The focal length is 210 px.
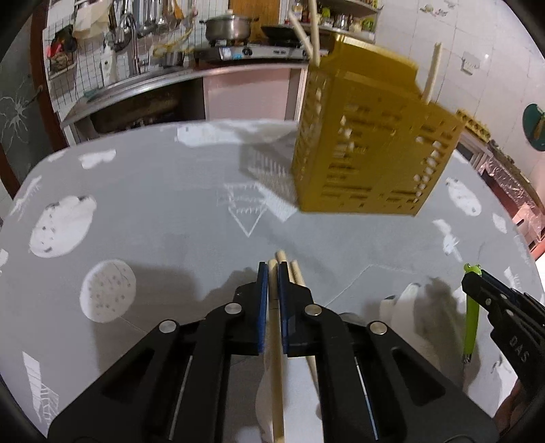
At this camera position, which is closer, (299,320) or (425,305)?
(299,320)

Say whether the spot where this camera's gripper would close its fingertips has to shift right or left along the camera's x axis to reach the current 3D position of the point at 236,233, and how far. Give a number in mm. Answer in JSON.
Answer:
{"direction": "left", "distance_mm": 30}

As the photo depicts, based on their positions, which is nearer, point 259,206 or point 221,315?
point 221,315

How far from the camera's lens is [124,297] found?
12.4 cm

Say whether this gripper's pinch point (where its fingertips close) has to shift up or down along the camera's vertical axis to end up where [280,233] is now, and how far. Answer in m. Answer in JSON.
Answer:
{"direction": "up", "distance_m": 0.021}

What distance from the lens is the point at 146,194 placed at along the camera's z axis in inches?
7.61

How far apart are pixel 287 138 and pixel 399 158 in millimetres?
162

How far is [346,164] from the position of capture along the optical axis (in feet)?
0.53

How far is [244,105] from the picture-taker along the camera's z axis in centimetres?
98.2

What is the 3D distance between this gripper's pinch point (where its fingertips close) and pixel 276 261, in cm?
2.5

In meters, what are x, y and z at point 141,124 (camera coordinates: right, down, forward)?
(-0.577, -0.406, 0.730)

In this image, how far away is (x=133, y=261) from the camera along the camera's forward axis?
0.474 ft

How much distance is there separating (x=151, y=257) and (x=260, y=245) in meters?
0.09

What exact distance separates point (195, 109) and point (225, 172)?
0.84 m

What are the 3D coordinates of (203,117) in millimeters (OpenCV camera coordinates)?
(-323, -463, 869)

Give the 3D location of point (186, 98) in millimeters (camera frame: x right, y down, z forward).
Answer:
(-399, -549, 804)

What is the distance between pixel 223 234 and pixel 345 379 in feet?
0.49

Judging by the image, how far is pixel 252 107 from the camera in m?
1.03

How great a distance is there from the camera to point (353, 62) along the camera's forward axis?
0.15 meters

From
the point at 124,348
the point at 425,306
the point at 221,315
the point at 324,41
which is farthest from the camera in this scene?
the point at 324,41

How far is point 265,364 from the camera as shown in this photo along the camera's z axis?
0.11 meters

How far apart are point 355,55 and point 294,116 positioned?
118.3 cm

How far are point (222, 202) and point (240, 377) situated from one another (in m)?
0.15

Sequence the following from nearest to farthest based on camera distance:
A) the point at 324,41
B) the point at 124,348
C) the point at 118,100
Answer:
the point at 124,348
the point at 118,100
the point at 324,41

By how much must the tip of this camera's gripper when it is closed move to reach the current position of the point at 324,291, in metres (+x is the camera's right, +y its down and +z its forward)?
(0.039, 0.021, 0.018)

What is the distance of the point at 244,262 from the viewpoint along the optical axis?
15.8 cm

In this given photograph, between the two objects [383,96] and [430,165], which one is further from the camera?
[430,165]
